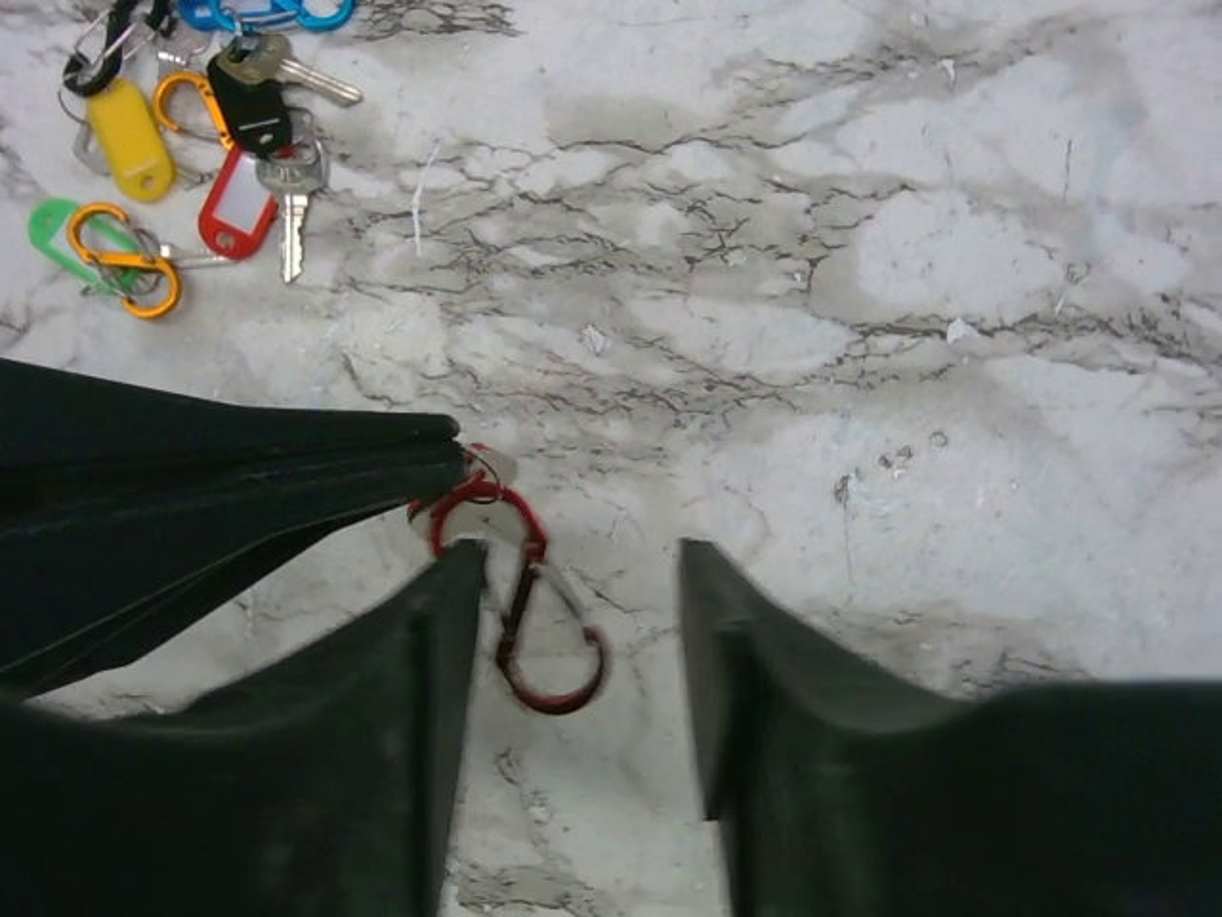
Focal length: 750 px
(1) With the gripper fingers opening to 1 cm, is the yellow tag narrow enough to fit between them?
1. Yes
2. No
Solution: 2
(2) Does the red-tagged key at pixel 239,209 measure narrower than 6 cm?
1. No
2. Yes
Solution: 2
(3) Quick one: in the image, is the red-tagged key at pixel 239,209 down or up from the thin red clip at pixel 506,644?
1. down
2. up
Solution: 2
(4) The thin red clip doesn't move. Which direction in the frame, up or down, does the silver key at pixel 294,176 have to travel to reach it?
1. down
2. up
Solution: 1
